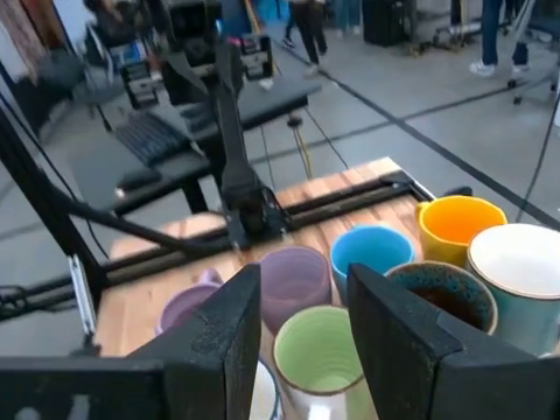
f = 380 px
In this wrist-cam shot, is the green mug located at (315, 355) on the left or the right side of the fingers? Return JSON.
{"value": "right"}
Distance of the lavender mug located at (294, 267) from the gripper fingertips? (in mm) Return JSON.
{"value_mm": 335}
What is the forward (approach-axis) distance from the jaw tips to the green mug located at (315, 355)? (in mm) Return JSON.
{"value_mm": 190}
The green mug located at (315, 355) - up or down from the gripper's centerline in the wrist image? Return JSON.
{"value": "down"}
